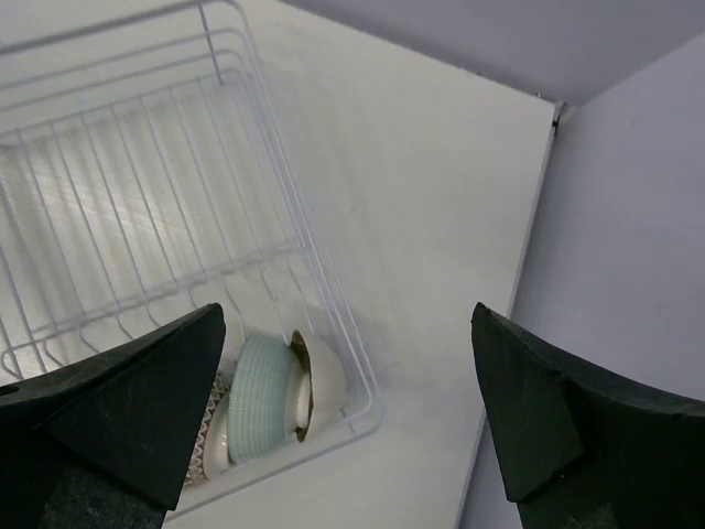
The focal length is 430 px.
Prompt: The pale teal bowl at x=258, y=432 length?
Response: End to end, the pale teal bowl at x=258, y=432 spans about 0.100 m.

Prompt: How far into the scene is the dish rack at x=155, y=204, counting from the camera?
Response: The camera is separated from the dish rack at x=155, y=204 by 0.457 m.

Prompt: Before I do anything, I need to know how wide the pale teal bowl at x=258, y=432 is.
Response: The estimated width of the pale teal bowl at x=258, y=432 is 0.043 m.

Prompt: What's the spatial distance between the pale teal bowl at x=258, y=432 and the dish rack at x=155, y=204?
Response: A straight line from the pale teal bowl at x=258, y=432 to the dish rack at x=155, y=204 would be 0.265 m long.

